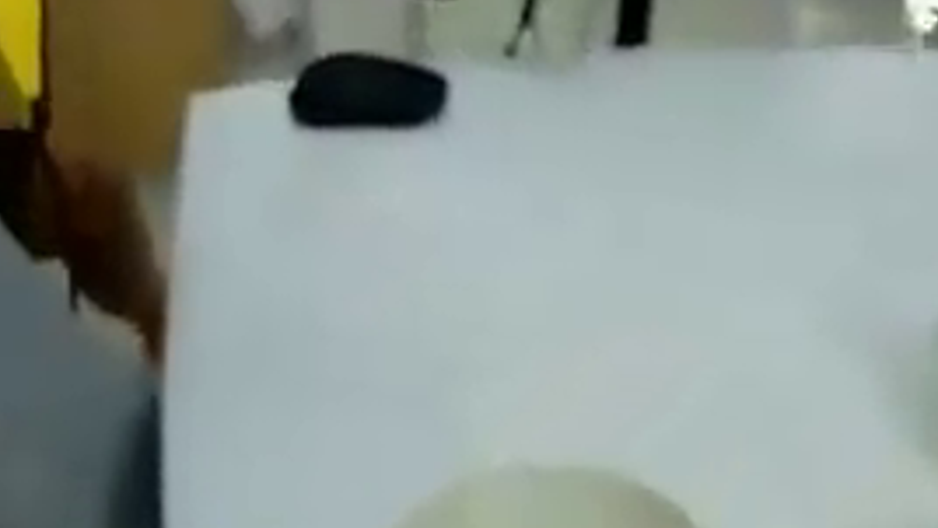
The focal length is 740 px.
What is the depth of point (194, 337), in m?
0.27
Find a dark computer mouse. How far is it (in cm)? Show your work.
Pixel: (355, 89)
Edges: (292, 90), (446, 90)
Span in pixels = 446 - 292 = 154 px
Physical span ≈ 9.4 cm
Distance = focal length * physical span / span in pixels = 740 * 9.4 / 154 = 45.2 cm
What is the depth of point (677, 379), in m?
0.27
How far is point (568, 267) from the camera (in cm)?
32.2
